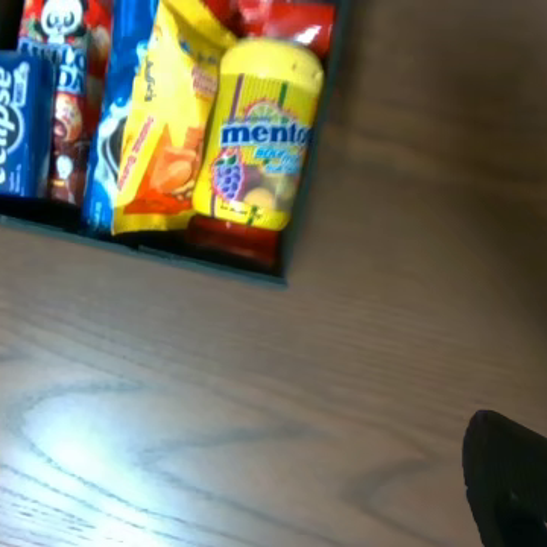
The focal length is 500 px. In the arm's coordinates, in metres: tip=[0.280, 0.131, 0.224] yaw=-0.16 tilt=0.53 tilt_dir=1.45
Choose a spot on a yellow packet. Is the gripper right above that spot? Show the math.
Yellow packet: at (175, 84)
Going straight down, the gripper lands at: (224, 359)
Gap right in the picture ≈ -0.025 m
Gap up in the picture ≈ 0.142 m
Picture right, in the arm's axes = (cos(yaw), sin(yaw)) = (cos(-0.16), sin(-0.16)) = (0.987, -0.159)
Picture up, in the arm's axes = (-sin(yaw), cos(yaw)) = (0.159, 0.987)
Move = gap right · picture right + gap up · picture up = -0.025 · (0.987, -0.159) + 0.142 · (0.159, 0.987) = (-0.002, 0.144) m
Goal = tip + move = (0.280, 0.131) + (-0.002, 0.144) = (0.278, 0.275) m
Length of the move = √((-0.002)² + 0.144²) = 0.144 m
Lined up (within 0.02 m)? 0.144 ≥ 0.02, so no
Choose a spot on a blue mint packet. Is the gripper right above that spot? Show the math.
Blue mint packet: at (15, 75)
Going straight down, the gripper lands at: (224, 359)
Gap right in the picture ≈ -0.112 m
Gap up in the picture ≈ 0.155 m
Picture right, in the arm's axes = (cos(yaw), sin(yaw)) = (cos(-0.16), sin(-0.16)) = (0.987, -0.159)
Picture up, in the arm's axes = (-sin(yaw), cos(yaw)) = (0.159, 0.987)
Move = gap right · picture right + gap up · picture up = -0.112 · (0.987, -0.159) + 0.155 · (0.159, 0.987) = (-0.086, 0.171) m
Goal = tip + move = (0.280, 0.131) + (-0.086, 0.171) = (0.194, 0.302) m
Length of the move = √((-0.086)² + 0.171²) = 0.191 m
Lined up (within 0.02 m)? 0.191 ≥ 0.02, so no
